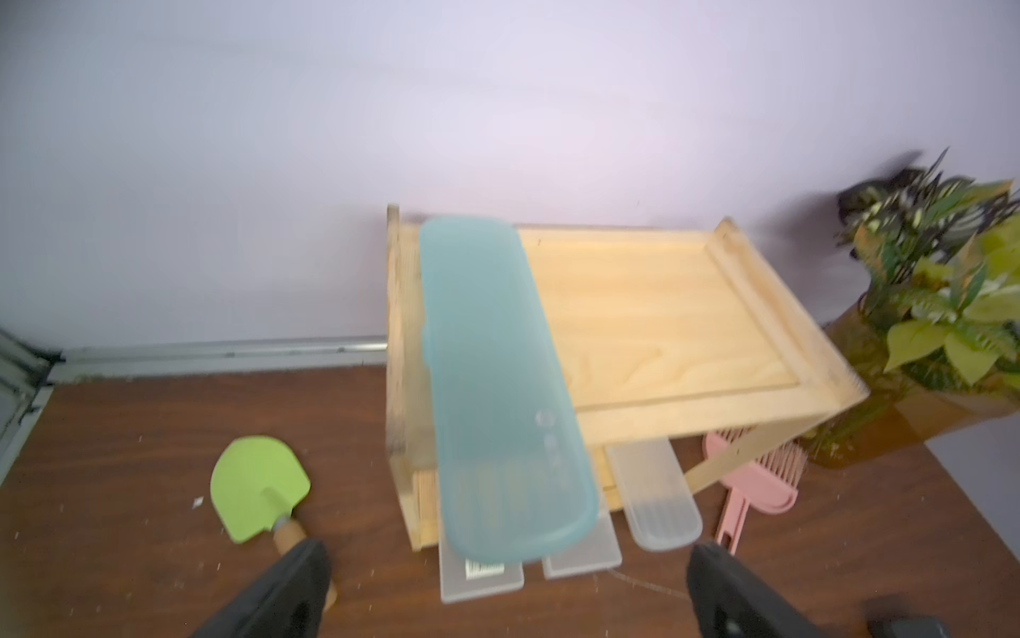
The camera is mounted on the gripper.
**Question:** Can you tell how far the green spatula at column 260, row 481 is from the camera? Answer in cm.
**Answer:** 34.9 cm.

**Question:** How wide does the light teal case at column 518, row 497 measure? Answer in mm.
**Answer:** 68 mm.

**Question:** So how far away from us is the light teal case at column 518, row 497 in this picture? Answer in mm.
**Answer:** 156 mm.

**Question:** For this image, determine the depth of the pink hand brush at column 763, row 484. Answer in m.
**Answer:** 0.436 m.

